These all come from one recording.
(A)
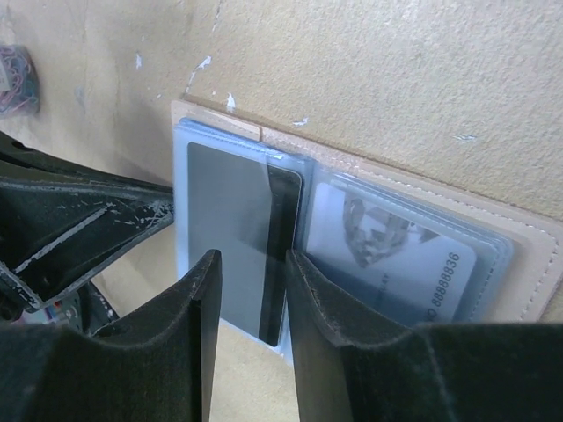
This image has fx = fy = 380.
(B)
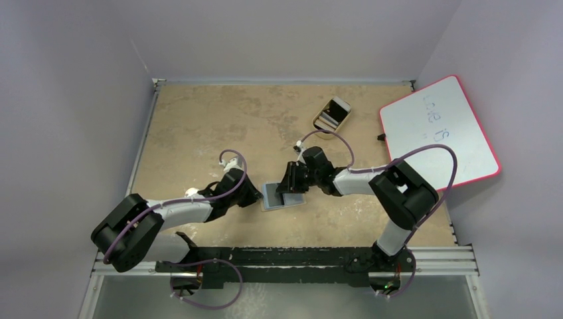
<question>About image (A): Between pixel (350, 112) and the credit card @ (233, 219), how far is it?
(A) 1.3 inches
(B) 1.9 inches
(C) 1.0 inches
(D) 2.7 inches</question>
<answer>D</answer>
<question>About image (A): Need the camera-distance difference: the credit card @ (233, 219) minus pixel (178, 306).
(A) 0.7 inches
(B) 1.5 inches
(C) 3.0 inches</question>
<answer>C</answer>
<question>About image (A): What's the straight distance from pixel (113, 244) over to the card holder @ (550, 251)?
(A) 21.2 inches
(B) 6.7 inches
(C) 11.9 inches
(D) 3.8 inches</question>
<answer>B</answer>
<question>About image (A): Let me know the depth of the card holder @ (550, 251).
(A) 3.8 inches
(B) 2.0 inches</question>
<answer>A</answer>
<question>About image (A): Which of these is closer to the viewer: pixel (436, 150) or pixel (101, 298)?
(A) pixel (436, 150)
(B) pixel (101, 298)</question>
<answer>A</answer>
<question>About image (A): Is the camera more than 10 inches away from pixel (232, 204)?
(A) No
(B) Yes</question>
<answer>A</answer>
